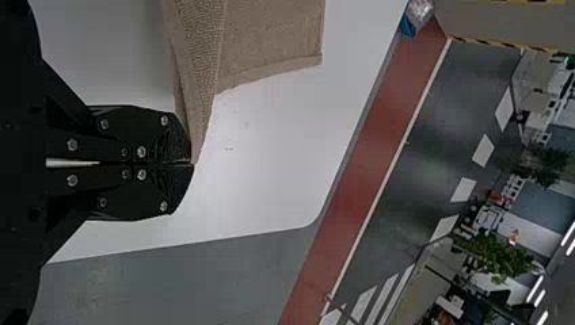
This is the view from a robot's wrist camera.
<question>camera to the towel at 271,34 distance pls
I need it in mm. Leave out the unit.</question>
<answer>338</answer>
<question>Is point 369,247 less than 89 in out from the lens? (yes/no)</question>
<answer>no</answer>
